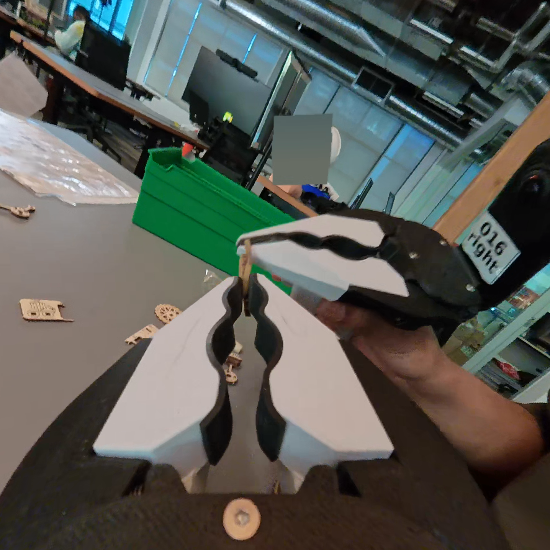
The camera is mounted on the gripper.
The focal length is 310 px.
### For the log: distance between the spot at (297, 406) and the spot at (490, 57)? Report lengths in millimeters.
About 4953 mm.

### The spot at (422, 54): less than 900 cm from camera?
yep

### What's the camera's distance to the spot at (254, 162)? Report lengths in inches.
I'd estimate 144.3 in.

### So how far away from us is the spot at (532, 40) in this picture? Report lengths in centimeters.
Around 317.8 cm.

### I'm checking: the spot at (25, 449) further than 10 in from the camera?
nope

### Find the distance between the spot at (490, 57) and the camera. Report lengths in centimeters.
It's roughly 382.8 cm from the lens.

